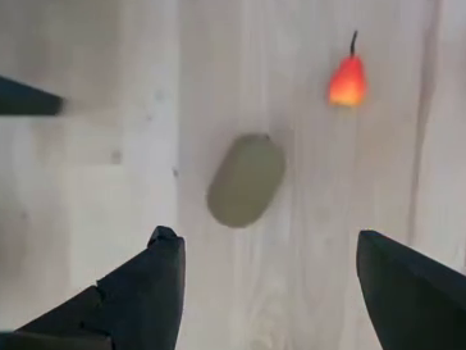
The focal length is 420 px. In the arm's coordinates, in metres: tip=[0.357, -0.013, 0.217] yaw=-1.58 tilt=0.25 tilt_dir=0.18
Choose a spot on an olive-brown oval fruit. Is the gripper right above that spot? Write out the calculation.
Olive-brown oval fruit: pixel (247, 180)
Going straight down, the gripper lands at: (259, 174)
Error right in the picture ≈ -0.009 m
Error up in the picture ≈ -0.004 m
Picture right, in the arm's axes = (cos(yaw), sin(yaw)) = (cos(-1.58), sin(-1.58)) = (-0.009, -1.000)
Picture up, in the arm's axes = (-sin(yaw), cos(yaw)) = (1.000, -0.009)
Move = error right × picture right + error up × picture up = -0.009 × (-0.009, -1.000) + (-0.004) × (1.000, -0.009) = (-0.004, 0.009) m
Target = tip + move = (0.357, -0.013) + (-0.004, 0.009) = (0.353, -0.004) m
Length of the move = √((-0.004)² + 0.009²) = 0.010 m
Lined up (within 0.02 m)? 0.010 < 0.02, so yes
